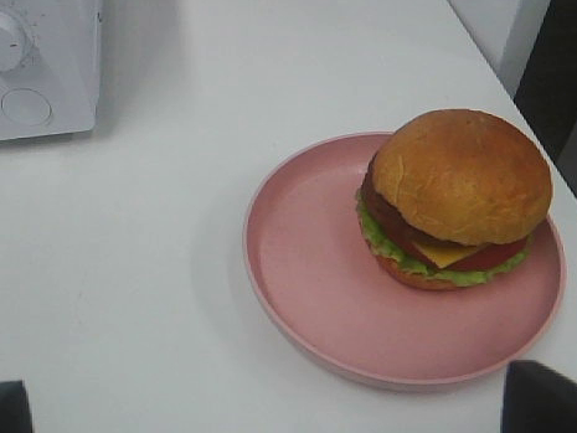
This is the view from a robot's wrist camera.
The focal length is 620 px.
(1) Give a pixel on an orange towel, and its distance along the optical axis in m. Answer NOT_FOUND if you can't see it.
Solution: NOT_FOUND
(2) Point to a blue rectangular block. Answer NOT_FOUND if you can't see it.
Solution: NOT_FOUND
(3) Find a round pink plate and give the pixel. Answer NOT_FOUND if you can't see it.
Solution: (320, 276)
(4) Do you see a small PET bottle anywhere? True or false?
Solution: False
